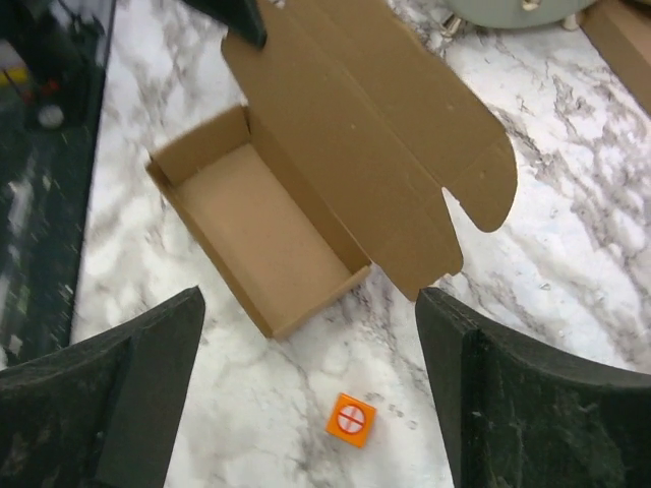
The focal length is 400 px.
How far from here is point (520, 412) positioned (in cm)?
7.4

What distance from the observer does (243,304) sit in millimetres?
328

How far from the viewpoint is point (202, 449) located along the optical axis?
30.2 cm

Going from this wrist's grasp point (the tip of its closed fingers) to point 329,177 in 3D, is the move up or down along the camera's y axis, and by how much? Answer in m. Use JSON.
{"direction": "up", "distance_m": 0.071}

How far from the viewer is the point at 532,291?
0.344m

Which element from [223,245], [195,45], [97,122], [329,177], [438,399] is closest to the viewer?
[438,399]

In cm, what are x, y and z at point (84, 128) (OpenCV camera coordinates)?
(-28.7, -13.9, 46.9)

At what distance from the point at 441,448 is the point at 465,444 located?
21.9 centimetres

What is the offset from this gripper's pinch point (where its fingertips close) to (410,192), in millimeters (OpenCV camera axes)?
(60, -53, 110)

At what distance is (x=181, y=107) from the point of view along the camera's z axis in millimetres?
476

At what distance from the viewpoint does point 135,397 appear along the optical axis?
0.312 feet

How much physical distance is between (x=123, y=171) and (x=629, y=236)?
0.511 m

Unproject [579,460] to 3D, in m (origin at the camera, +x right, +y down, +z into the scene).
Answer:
(0.039, 0.033, 0.061)

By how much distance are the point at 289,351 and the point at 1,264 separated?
0.301 m

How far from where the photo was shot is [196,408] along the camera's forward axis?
0.316m

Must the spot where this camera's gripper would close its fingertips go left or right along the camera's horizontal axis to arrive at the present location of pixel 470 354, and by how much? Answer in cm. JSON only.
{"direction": "right", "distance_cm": 4.2}

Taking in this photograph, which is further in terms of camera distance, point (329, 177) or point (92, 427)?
point (329, 177)

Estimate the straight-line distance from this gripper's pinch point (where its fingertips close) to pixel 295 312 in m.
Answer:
0.200

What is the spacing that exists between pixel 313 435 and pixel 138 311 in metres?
0.189

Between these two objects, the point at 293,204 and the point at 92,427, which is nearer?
the point at 92,427

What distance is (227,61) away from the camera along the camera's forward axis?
336mm

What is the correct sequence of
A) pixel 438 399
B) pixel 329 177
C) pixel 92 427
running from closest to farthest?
pixel 92 427
pixel 438 399
pixel 329 177

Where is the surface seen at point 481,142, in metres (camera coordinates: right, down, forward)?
(0.084, -0.056, 0.217)

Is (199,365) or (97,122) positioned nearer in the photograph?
(199,365)

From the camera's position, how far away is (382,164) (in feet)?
0.880

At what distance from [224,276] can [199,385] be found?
0.299 ft

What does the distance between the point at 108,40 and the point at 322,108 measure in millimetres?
434
